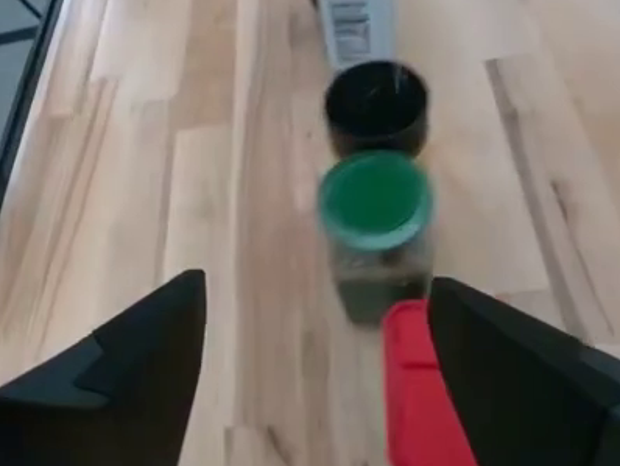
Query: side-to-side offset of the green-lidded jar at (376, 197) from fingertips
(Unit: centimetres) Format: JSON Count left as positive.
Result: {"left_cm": -2.8}
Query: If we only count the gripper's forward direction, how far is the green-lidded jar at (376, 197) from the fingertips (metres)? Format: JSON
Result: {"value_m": 0.086}
